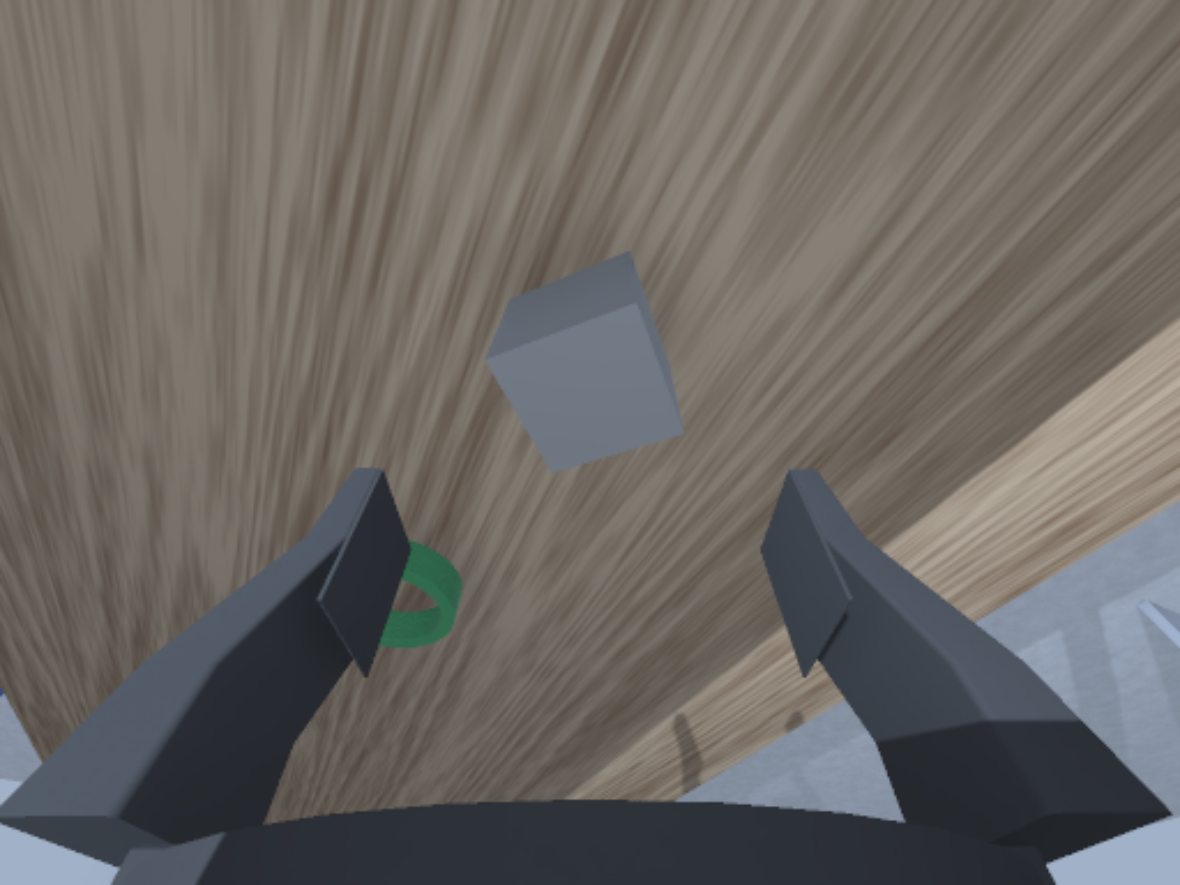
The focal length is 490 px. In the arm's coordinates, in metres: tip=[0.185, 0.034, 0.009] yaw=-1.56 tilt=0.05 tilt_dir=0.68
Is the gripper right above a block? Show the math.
Block: pixel (586, 365)
Where the gripper would land: (594, 327)
Gap right in the picture ~ -0.003 m
Gap up in the picture ~ -0.014 m
Picture right, in the arm's axes = (cos(yaw), sin(yaw)) = (cos(-1.56), sin(-1.56)) = (0.011, -1.000)
Picture up, in the arm's axes = (-sin(yaw), cos(yaw)) = (1.000, 0.011)
Move = gap right * picture right + gap up * picture up = -0.003 * (0.011, -1.000) + (-0.014) * (1.000, 0.011) = (-0.014, 0.003) m
Target = tip + move = (0.185, 0.034) + (-0.014, 0.003) = (0.171, 0.037) m
Distance to move = sqrt((-0.014)**2 + 0.003**2) = 0.014 m
Lined up (within 0.02 m)? 0.014 < 0.02, so yes
